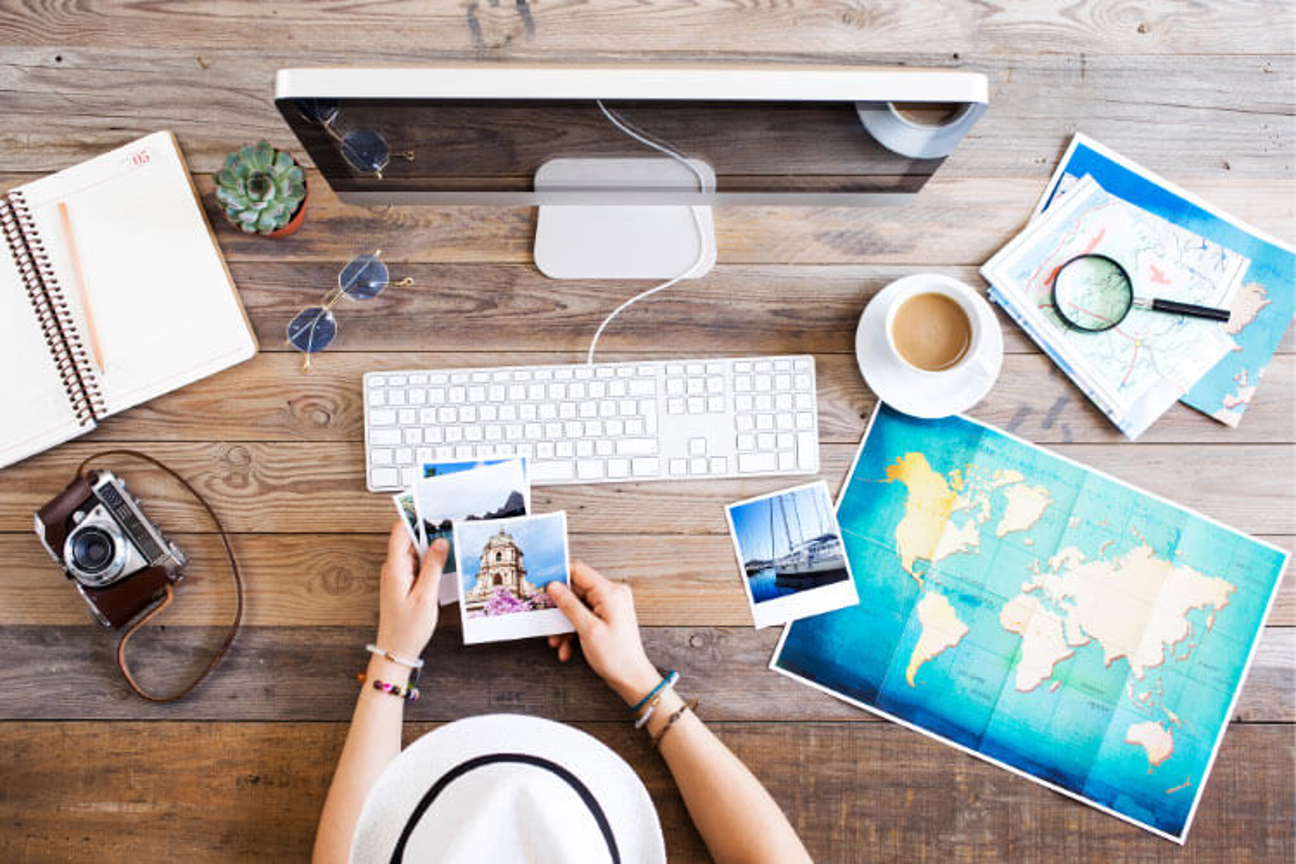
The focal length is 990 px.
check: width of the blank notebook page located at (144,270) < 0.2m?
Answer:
Yes.
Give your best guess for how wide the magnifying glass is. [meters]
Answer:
0.07
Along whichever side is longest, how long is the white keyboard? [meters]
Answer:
0.43
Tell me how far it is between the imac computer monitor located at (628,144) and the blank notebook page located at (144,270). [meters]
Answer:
0.50
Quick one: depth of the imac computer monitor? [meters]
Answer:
0.77
